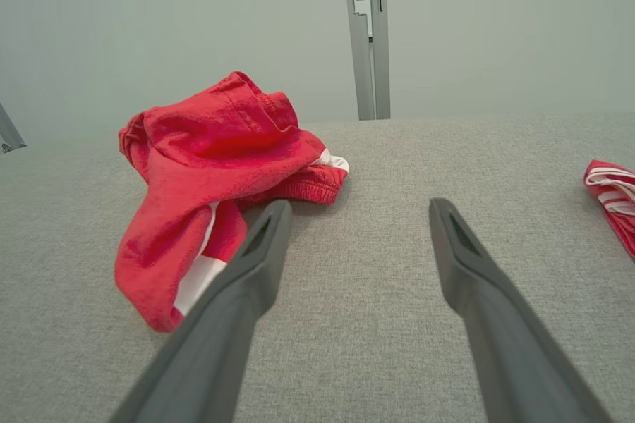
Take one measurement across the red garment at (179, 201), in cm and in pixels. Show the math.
True span ≈ 16.2 cm
Endpoints: (118, 251), (293, 111)
Apparent span = √((293 - 118)² + (251 - 111)²) = 224 px
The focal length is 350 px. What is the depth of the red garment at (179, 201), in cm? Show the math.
Depth = focal length × true span / apparent span = 350 × 16.2 / 224 = 25.3 cm
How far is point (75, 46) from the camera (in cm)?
79.0
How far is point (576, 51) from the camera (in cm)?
66.5
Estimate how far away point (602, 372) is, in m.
0.17
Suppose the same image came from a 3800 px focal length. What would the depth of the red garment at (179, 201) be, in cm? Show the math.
Depth = focal length × true span / apparent span = 3800 × 16.2 / 224 = 274.8 cm
